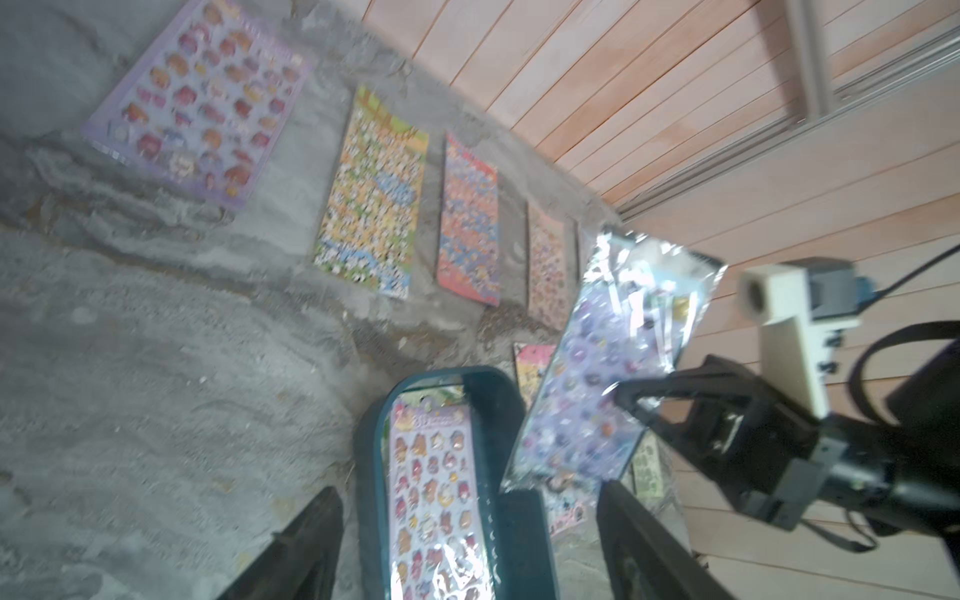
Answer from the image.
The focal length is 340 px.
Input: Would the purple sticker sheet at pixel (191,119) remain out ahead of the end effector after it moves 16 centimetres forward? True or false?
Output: True.
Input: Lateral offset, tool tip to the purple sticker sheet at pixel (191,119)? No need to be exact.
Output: Probably 22 centimetres left.
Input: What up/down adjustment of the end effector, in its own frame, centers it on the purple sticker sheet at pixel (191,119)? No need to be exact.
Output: Go 9 centimetres up.
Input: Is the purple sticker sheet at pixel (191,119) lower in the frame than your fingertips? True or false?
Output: False.
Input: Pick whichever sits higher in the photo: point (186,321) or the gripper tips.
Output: In the photo, point (186,321) appears higher than the gripper tips.
